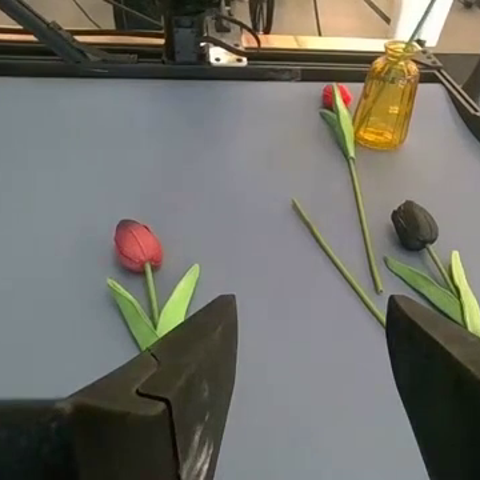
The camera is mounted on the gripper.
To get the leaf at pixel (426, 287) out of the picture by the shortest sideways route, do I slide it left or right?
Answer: right
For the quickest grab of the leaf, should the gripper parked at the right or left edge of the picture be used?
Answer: right
